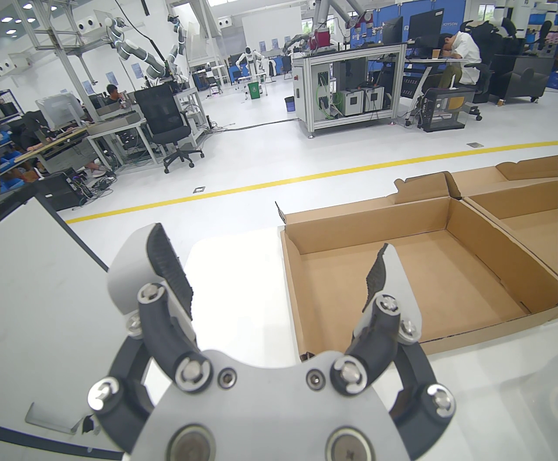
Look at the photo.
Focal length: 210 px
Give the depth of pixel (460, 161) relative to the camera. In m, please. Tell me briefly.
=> The camera is separated from pixel (460, 161) by 1.9 m.
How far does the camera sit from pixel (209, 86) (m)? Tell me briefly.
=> The picture puts pixel (209, 86) at a depth of 5.8 m.
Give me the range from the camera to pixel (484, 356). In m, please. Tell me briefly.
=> The z-distance from the camera to pixel (484, 356) is 0.2 m.
